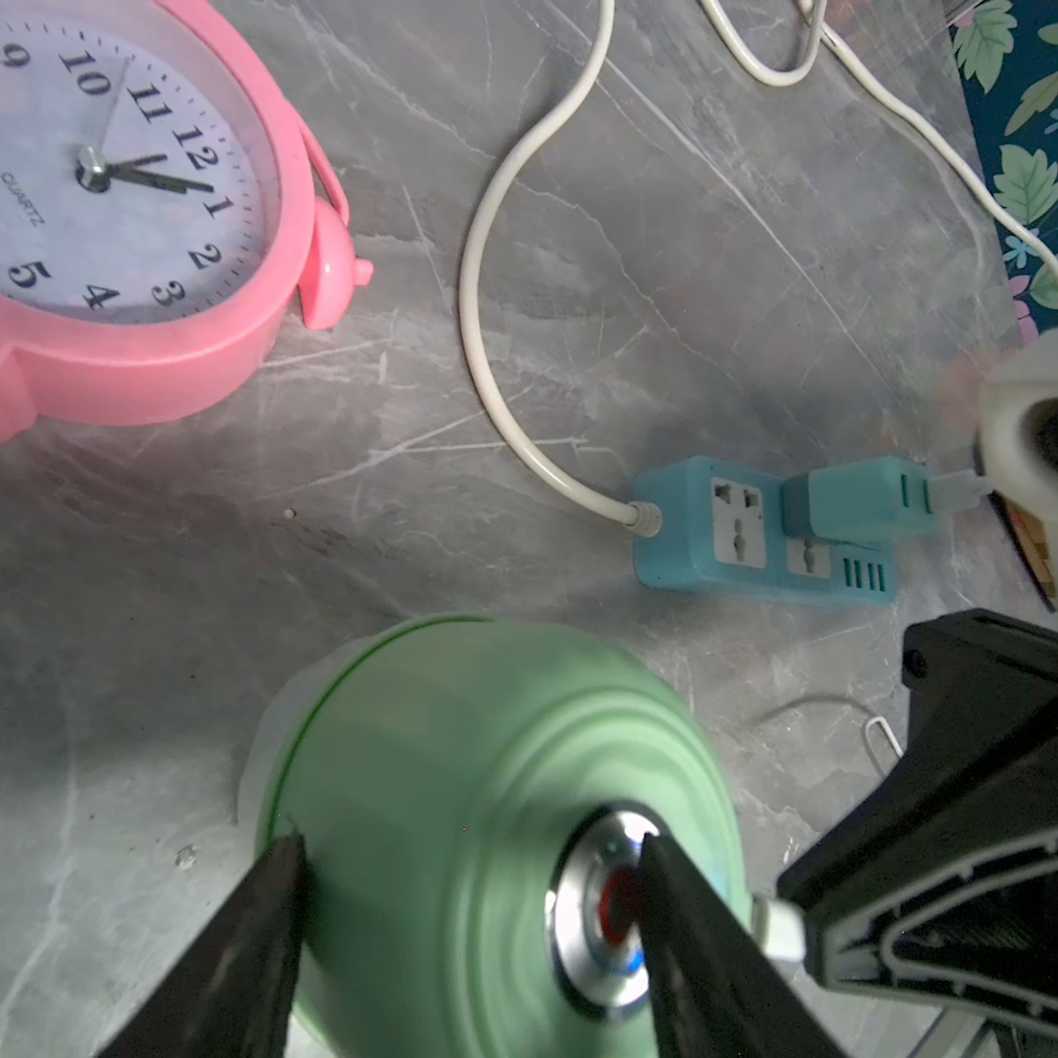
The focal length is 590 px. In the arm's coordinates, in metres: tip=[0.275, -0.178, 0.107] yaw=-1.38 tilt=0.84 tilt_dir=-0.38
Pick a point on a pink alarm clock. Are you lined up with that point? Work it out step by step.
Pink alarm clock: pixel (55, 163)
Spot straight below the gripper: (483, 866)
Gap right in the picture ≈ -0.076 m
Gap up in the picture ≈ 0.130 m
Picture right, in the arm's axes = (cos(yaw), sin(yaw)) = (cos(-1.38), sin(-1.38)) = (0.190, -0.982)
Picture up, in the arm's axes = (-sin(yaw), cos(yaw)) = (0.982, 0.190)
Move = gap right × picture right + gap up × picture up = -0.076 × (0.190, -0.982) + 0.130 × (0.982, 0.190) = (0.113, 0.099) m
Goal = tip + move = (0.275, -0.178) + (0.113, 0.099) = (0.388, -0.079) m
Length of the move = √(0.113² + 0.099²) = 0.150 m
Lined up (within 0.02 m)? 0.150 ≥ 0.02, so no
